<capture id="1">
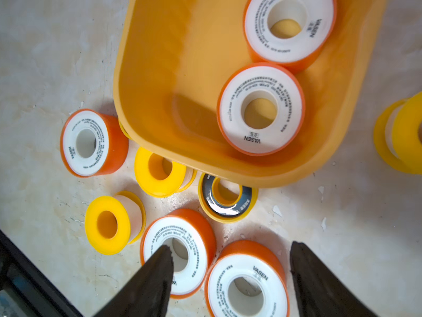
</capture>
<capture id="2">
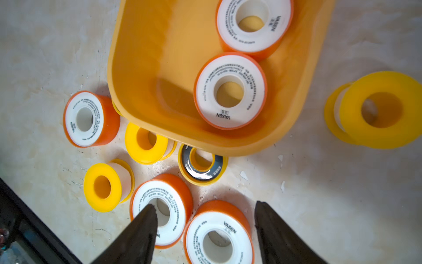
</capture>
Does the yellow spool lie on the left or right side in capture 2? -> left
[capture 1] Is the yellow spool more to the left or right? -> left
